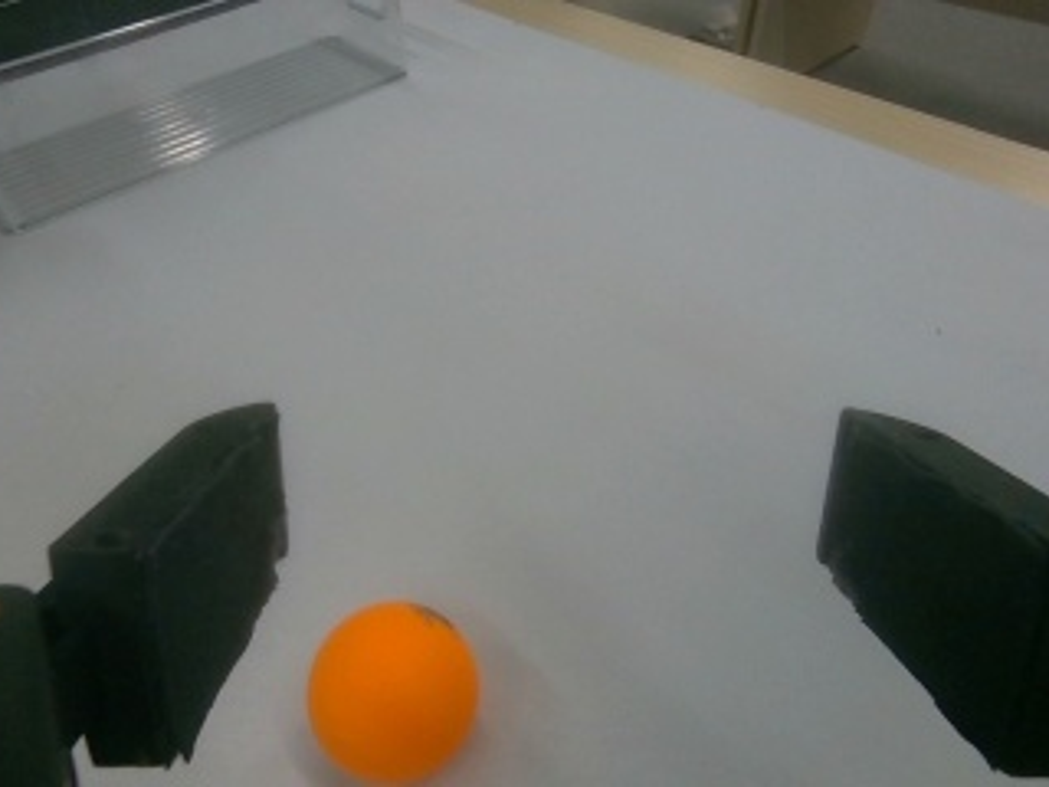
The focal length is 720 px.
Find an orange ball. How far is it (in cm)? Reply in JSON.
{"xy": [395, 673], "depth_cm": 15.9}
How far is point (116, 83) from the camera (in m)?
0.353
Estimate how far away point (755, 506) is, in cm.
22.4
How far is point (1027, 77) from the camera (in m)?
1.805
